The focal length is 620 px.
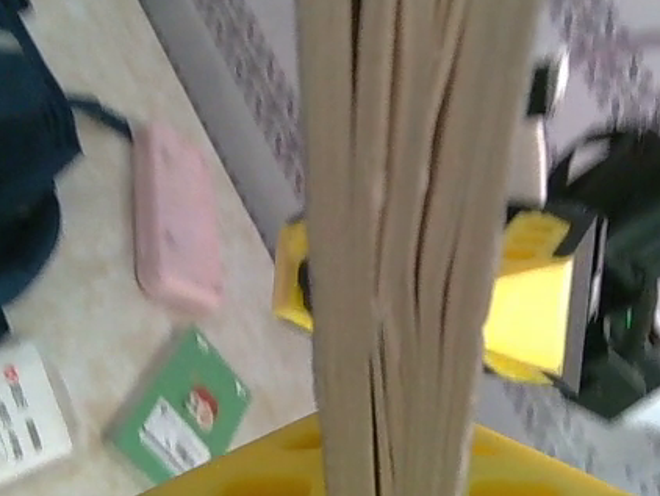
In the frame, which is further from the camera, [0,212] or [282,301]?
[0,212]

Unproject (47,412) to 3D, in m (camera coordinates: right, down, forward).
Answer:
(-0.181, 0.106, 0.416)

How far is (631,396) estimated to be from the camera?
0.320 metres

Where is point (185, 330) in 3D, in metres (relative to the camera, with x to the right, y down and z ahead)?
(-0.130, 0.074, 0.573)

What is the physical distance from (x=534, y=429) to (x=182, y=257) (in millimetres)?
508

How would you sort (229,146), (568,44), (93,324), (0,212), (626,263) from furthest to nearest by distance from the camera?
(229,146)
(568,44)
(93,324)
(0,212)
(626,263)

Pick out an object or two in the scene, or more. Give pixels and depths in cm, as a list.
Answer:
- pale page block (418, 155): 4.8 cm

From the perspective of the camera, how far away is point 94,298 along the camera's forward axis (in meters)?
0.506

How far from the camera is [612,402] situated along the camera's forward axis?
12.86 inches

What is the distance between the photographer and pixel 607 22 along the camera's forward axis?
69.6 cm

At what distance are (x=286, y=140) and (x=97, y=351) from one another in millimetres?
447

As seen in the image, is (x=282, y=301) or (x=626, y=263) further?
(x=626, y=263)

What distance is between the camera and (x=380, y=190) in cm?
4.9

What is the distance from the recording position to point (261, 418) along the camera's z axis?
618 millimetres

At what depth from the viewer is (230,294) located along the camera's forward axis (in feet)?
2.211

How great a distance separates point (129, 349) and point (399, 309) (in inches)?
19.51

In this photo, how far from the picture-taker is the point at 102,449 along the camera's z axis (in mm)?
445

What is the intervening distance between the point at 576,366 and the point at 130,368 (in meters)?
0.395
